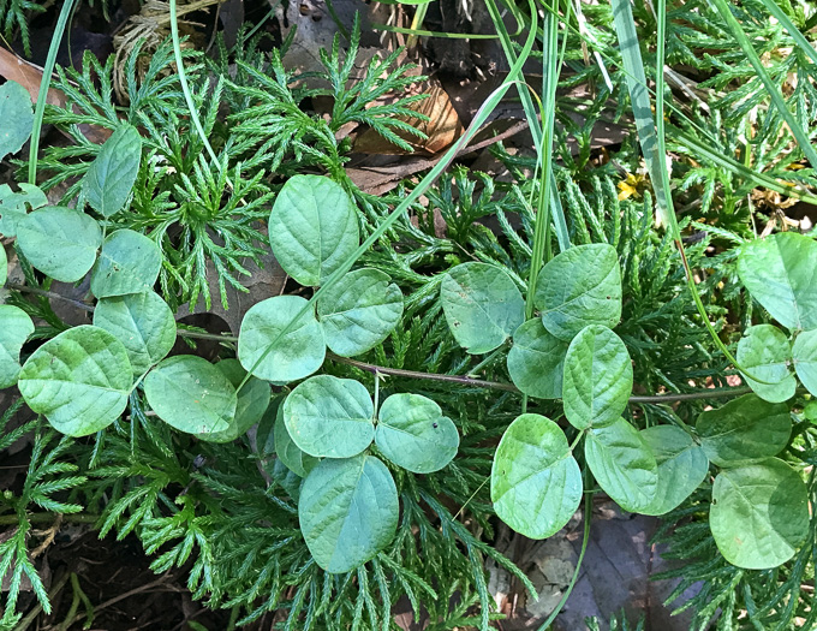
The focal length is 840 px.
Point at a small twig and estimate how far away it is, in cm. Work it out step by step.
Position in the image: (415, 373)
Opposite edges: (12, 289), (751, 391)
Size in pixels = sqrt((751 - 12)^2 + (391 - 289)^2) = 746 px
Physical size ≈ 17.4 cm
Depth = focal length * physical size / size in pixels = 840 * 17.4 / 746 = 19.6 cm
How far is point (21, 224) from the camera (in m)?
0.196
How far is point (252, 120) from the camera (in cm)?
24.6
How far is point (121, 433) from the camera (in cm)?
25.2
